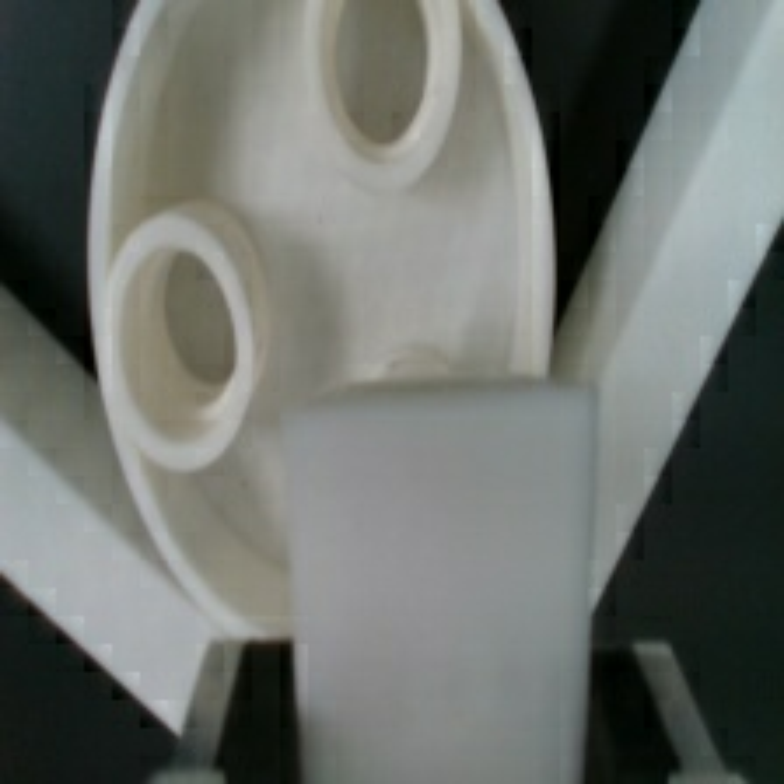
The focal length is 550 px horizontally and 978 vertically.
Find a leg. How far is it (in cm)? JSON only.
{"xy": [439, 561], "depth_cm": 6.6}
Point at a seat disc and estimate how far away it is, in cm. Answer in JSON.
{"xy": [271, 421], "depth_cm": 14.2}
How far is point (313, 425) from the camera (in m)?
0.07
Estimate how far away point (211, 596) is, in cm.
12.7
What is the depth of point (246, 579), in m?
0.14
